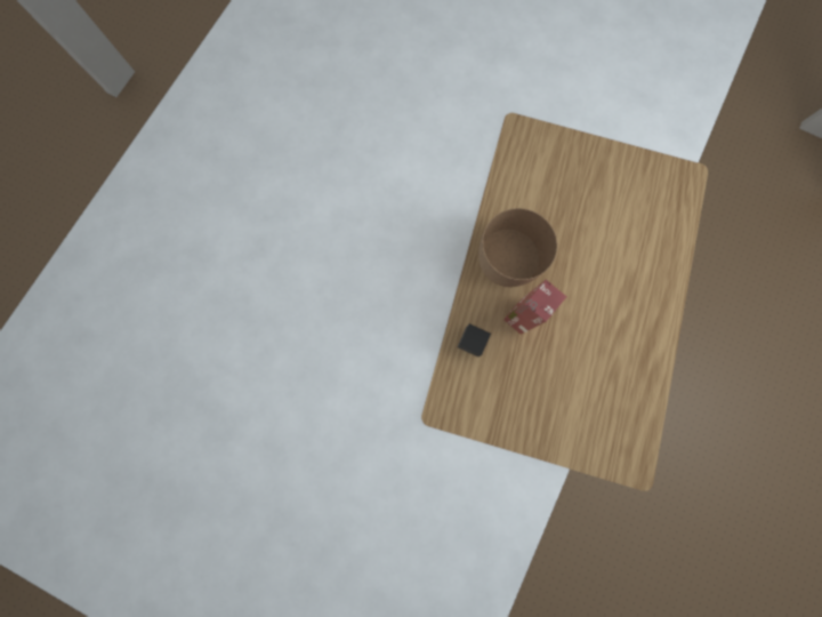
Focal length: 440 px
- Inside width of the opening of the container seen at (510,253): 5 inches
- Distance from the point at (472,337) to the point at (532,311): 5 inches
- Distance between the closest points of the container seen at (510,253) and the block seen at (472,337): 3 inches
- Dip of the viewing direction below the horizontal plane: 79 deg
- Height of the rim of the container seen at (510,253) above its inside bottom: 3 inches
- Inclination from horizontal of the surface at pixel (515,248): 0 deg
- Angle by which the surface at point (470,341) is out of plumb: 88 deg
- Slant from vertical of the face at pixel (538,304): 89 deg
